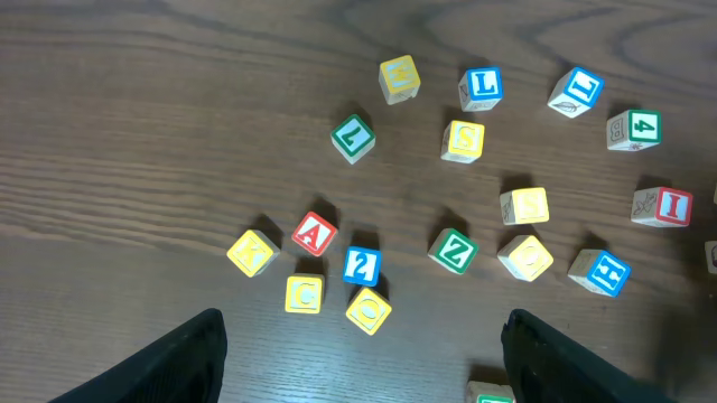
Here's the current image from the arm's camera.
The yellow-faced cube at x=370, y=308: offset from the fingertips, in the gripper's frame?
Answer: 0.008 m right, 0.145 m down, 0.167 m forward
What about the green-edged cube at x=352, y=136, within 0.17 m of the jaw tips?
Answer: no
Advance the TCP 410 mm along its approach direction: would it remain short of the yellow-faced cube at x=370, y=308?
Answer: no
